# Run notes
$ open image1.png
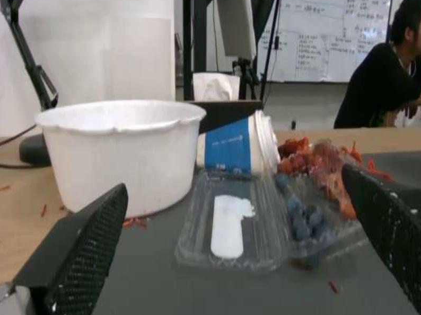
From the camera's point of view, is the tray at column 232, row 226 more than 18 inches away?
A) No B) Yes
A) No
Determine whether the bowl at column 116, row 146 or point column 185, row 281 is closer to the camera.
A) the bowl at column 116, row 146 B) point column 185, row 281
B) point column 185, row 281
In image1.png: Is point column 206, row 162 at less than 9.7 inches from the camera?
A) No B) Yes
A) No
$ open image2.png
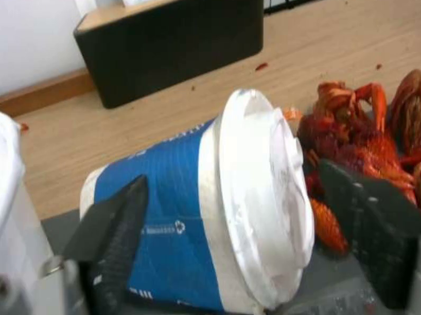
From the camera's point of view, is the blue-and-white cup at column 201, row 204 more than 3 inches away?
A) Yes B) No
A) Yes
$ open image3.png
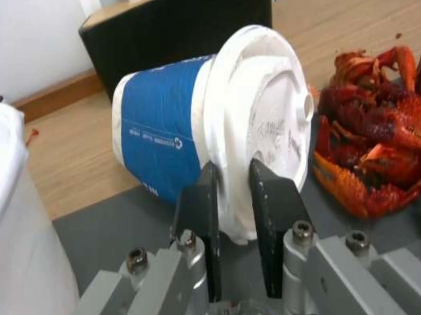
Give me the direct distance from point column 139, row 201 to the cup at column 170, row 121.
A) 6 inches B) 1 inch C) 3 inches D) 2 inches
C) 3 inches
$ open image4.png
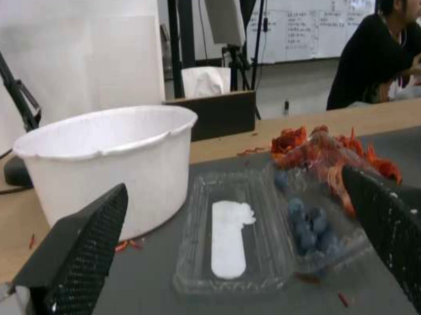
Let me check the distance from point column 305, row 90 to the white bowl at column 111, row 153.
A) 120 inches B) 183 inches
A) 120 inches
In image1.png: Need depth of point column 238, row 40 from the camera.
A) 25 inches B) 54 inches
B) 54 inches
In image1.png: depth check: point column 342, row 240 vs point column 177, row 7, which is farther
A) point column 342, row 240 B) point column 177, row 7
B) point column 177, row 7
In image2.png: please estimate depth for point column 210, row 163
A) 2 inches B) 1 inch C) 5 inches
C) 5 inches
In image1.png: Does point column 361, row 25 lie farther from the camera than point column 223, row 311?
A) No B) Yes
B) Yes
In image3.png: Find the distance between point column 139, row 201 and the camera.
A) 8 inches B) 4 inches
A) 8 inches
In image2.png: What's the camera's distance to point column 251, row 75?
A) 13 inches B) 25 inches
A) 13 inches
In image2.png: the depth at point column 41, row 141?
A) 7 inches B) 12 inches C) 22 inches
B) 12 inches
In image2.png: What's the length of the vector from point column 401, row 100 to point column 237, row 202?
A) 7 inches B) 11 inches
A) 7 inches
